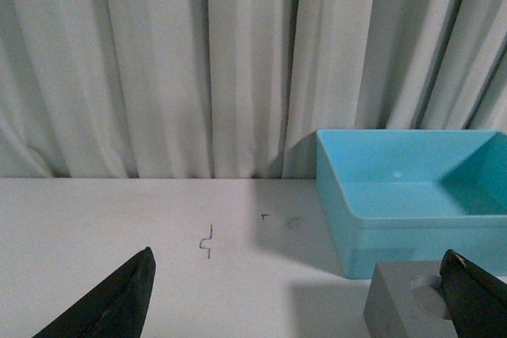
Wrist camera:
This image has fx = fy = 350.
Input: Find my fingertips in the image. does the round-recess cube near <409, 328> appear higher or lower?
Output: lower
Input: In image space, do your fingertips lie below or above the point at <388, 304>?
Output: above
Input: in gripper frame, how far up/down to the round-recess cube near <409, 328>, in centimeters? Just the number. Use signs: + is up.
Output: -17.6
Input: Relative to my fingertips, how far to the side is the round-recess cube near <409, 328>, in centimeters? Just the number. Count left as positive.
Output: -11.4
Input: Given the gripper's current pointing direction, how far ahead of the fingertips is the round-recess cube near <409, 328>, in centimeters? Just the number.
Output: 10.6
